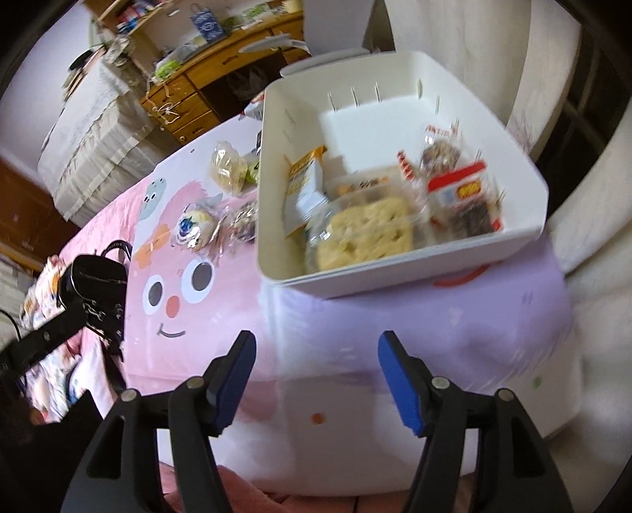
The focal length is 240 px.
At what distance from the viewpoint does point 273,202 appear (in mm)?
221

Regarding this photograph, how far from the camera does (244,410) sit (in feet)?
0.772

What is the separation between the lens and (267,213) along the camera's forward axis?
20.5cm

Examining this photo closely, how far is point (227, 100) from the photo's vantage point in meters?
1.188

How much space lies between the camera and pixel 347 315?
0.776 feet

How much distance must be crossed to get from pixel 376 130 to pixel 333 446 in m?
0.398

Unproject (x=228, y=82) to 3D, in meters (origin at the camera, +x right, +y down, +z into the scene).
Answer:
(-0.593, -1.266, 1.164)

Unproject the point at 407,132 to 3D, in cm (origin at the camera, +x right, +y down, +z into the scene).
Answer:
(12.6, -19.5, 28.2)

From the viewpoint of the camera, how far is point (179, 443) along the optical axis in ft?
0.150

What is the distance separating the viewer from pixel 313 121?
1.114ft

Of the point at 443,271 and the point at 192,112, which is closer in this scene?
the point at 443,271

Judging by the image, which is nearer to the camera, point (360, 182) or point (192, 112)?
point (360, 182)

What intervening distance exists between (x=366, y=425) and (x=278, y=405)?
0.094 metres

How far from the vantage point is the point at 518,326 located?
0.580 ft

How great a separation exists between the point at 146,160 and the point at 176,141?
0.787 ft

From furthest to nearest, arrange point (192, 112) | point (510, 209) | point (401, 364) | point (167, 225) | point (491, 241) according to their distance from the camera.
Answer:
1. point (192, 112)
2. point (167, 225)
3. point (510, 209)
4. point (491, 241)
5. point (401, 364)

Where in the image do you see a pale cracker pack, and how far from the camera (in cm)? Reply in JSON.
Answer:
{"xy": [367, 233], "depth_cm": 18.1}

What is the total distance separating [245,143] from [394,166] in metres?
0.289
